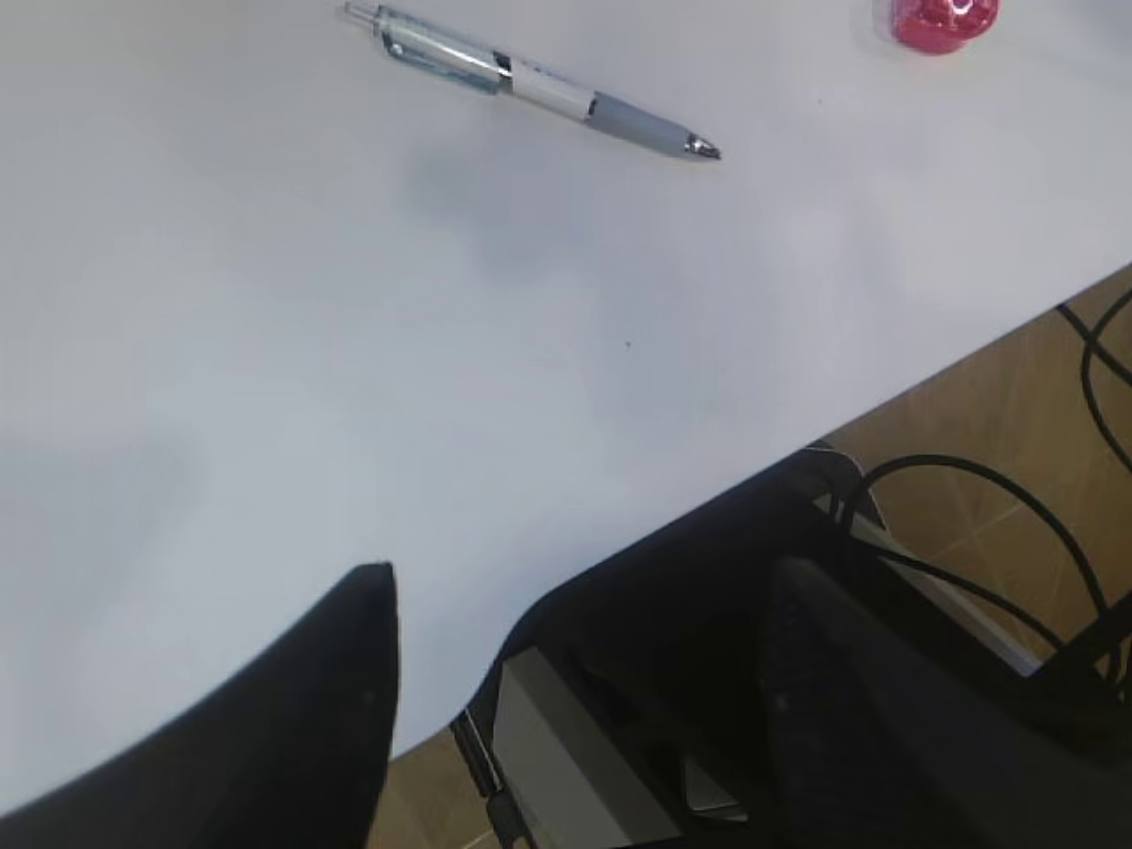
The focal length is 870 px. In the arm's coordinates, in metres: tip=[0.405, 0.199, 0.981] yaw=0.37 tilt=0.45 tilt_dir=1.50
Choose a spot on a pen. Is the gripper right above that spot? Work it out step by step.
Pen: at (411, 39)
Where the gripper would land: (461, 502)
Offset right in the image: about -0.021 m
Offset up in the image: about 0.169 m
Image right, in the arm's axes = (cos(yaw), sin(yaw)) = (cos(0.37), sin(0.37)) = (0.932, 0.362)
Image up, in the arm's axes = (-sin(yaw), cos(yaw)) = (-0.362, 0.932)
Move = offset right * image right + offset up * image up = -0.021 * (0.932, 0.362) + 0.169 * (-0.362, 0.932) = (-0.081, 0.150) m
Target = tip + move = (0.405, 0.199) + (-0.081, 0.150) = (0.324, 0.349) m
Length of the move = sqrt((-0.081)^2 + 0.150^2) = 0.170 m
Lined up (within 0.02 m)? 0.170 >= 0.02, so no
